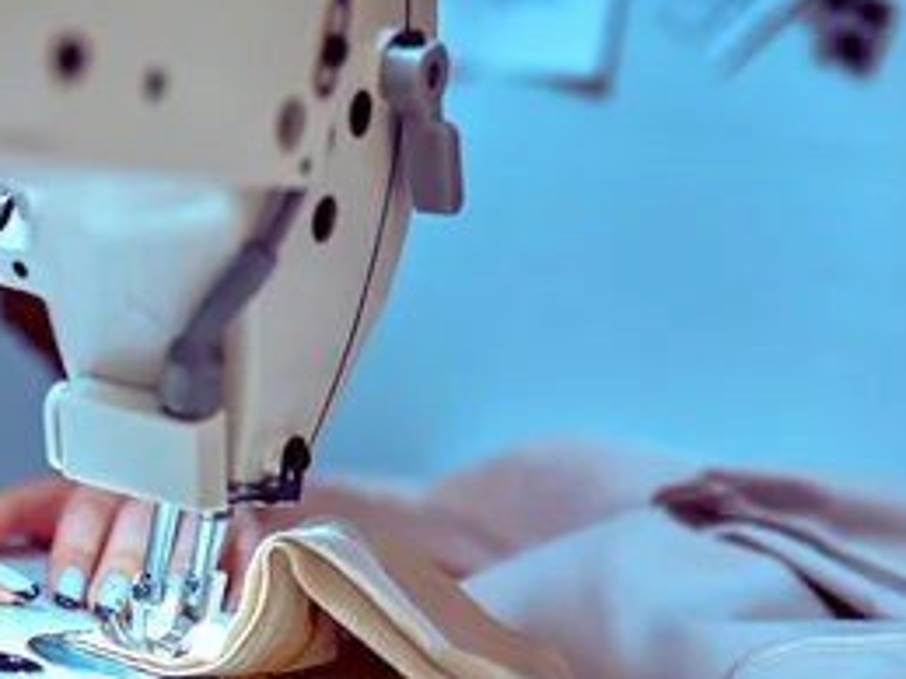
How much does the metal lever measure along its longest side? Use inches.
2.4
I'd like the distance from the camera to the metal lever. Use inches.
40.0
